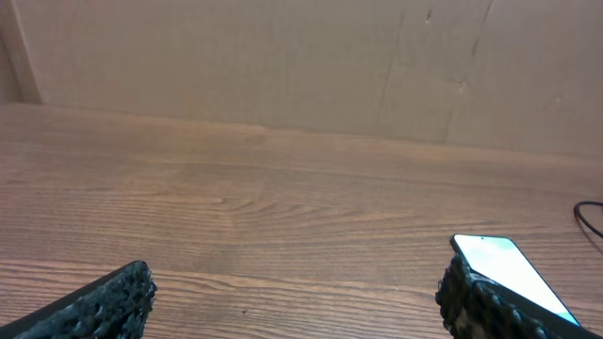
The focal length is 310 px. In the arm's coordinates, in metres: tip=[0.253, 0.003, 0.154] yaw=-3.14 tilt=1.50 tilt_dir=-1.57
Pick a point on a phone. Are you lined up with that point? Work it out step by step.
Phone: at (495, 258)
Spot straight below the gripper: below the picture
Gap right in the picture ≈ 0.237 m
Gap up in the picture ≈ 0.183 m
Picture right, in the arm's axes = (cos(yaw), sin(yaw)) = (cos(-3.14), sin(-3.14)) = (-1.000, -0.002)
Picture up, in the arm's axes = (-sin(yaw), cos(yaw)) = (0.002, -1.000)
Move = gap right × picture right + gap up × picture up = 0.237 × (-1.000, -0.002) + 0.183 × (0.002, -1.000) = (-0.237, -0.183) m
Target = tip + move = (0.253, 0.003) + (-0.237, -0.183) = (0.016, -0.180) m
Distance to move = √((-0.237)² + (-0.183)²) = 0.299 m
Lined up (within 0.02 m)? 0.299 ≥ 0.02, so no
